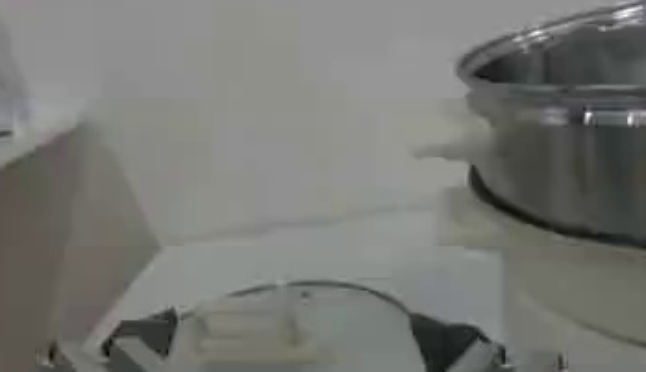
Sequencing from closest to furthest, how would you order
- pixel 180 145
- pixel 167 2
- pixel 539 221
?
pixel 539 221 → pixel 167 2 → pixel 180 145

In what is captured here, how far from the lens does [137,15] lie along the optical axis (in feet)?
2.522

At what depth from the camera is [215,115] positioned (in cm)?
80.4

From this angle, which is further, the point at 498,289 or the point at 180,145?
the point at 180,145

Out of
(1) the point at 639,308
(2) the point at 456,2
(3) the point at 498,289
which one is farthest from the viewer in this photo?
(2) the point at 456,2

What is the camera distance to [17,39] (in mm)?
796

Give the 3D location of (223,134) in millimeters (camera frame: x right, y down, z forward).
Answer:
(-136, -70, 812)

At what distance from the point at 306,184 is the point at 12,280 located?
487 millimetres

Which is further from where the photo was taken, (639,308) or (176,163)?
(176,163)

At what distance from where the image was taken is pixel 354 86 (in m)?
0.753

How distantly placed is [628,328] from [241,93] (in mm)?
576

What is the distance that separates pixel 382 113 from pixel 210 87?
226 millimetres

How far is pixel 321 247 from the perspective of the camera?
2.460 ft

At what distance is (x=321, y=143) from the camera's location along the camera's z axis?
79.2cm

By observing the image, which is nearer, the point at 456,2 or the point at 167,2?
the point at 456,2

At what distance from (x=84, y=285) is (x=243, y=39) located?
472 millimetres

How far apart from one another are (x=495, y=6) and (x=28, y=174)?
25.98 inches

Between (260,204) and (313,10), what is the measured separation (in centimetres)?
27.3

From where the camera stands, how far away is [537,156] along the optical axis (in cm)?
31.8

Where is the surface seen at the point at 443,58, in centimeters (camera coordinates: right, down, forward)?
(13.8, -14.9, 72.0)

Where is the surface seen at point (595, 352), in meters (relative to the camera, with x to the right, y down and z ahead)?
(0.132, 0.081, 0.312)

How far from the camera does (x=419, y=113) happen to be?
75.1cm

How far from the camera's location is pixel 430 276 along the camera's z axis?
2.048 ft
